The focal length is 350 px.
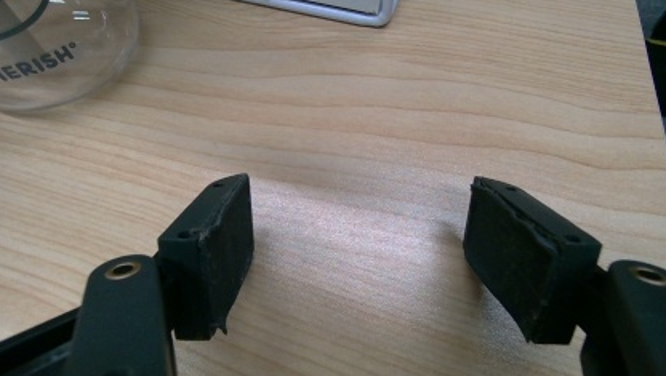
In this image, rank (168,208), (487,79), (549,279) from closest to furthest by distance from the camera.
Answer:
(549,279) → (168,208) → (487,79)

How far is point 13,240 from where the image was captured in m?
0.105

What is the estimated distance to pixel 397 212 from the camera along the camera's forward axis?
0.111 metres

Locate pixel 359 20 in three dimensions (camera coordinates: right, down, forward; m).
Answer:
(0.012, -0.073, 0.152)

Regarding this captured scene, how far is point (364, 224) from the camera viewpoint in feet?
0.358

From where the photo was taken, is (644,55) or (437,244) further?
(644,55)

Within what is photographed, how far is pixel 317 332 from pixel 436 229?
0.154 feet

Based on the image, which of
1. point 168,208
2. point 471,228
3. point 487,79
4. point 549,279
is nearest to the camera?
point 549,279

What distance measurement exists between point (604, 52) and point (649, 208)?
0.075 m

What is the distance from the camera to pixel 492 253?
3.14 inches

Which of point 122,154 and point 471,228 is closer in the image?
point 471,228

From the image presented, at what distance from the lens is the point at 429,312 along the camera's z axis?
0.097 metres

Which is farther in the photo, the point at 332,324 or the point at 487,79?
the point at 487,79

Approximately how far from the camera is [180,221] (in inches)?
2.73

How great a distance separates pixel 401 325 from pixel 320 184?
0.162 ft

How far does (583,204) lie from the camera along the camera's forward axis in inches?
4.47

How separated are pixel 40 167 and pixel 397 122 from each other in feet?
0.414

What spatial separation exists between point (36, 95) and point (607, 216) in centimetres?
19.8

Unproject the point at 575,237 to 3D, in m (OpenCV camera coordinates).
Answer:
(0.044, 0.009, 0.063)

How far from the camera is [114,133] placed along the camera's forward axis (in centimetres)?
12.5

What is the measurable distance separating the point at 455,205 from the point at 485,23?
96 mm

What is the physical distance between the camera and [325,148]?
0.404 feet

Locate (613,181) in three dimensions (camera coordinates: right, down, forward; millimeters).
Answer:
(95, -2, 118)
